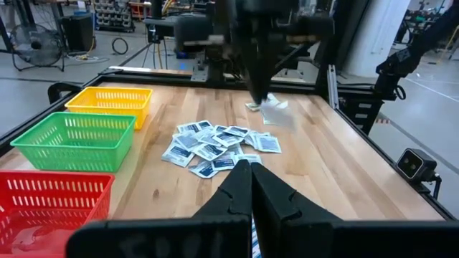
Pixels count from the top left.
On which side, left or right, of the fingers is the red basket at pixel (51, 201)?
Left, I think.

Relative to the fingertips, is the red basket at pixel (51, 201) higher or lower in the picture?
The red basket at pixel (51, 201) is lower in the picture.

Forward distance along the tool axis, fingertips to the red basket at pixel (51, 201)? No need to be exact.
15 centimeters in the pointing direction.

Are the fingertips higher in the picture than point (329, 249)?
Yes.

